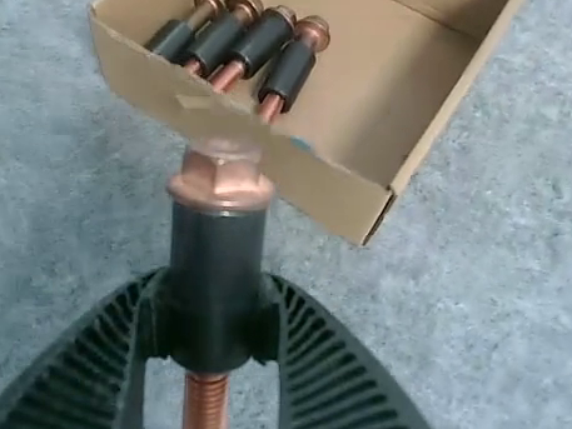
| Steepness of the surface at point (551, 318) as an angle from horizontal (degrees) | 0 |
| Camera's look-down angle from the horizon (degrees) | 62 |
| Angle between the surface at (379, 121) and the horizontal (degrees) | 1 |
